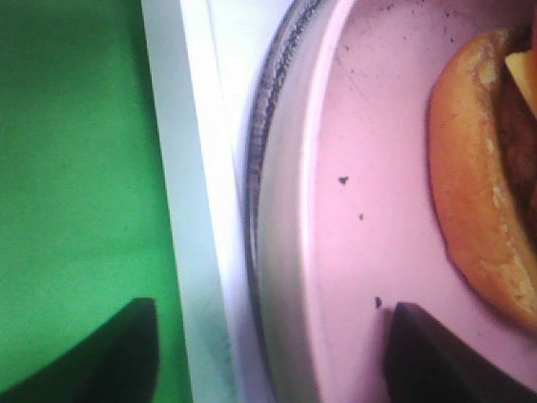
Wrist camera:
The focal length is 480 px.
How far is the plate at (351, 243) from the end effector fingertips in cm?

3.1 centimeters.

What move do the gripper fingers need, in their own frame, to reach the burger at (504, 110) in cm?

6.2 centimeters right, 5.2 centimeters up, 2.7 centimeters forward.

